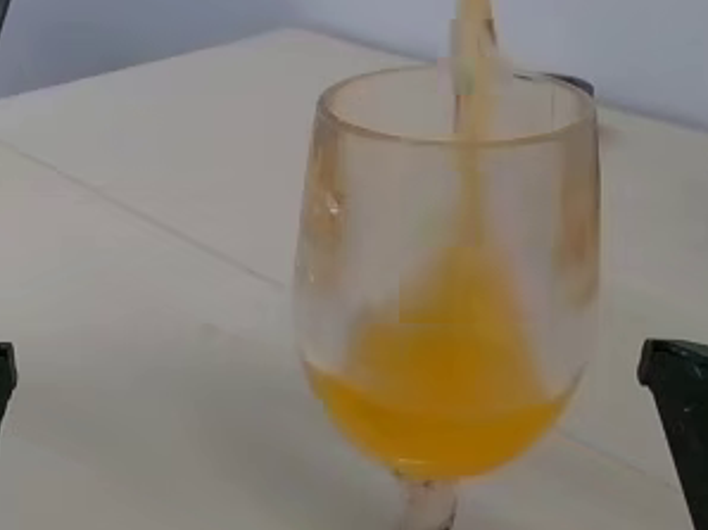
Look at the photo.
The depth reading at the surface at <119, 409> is 37.0 centimetres.
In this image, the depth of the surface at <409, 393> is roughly 19.5 centimetres.
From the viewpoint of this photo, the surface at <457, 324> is 19.1 centimetres away.
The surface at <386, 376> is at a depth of 19.6 centimetres.
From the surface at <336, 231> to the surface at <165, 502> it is 16.8 centimetres.
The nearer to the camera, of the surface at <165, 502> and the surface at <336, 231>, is the surface at <336, 231>.
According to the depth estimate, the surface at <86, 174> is 59.2 centimetres from the camera.
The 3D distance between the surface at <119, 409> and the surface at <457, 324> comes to 21.8 centimetres.
